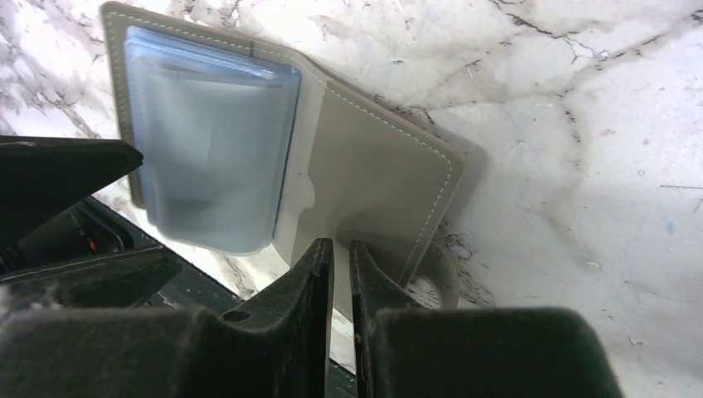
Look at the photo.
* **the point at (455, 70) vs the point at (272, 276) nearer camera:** the point at (455, 70)
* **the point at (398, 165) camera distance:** 12.4 cm
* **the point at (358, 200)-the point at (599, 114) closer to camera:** the point at (599, 114)
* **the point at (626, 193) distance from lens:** 9.9 cm
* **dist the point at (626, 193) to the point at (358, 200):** 8.5 cm
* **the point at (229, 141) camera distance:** 15.0 cm
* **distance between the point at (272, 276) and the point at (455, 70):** 16.2 cm
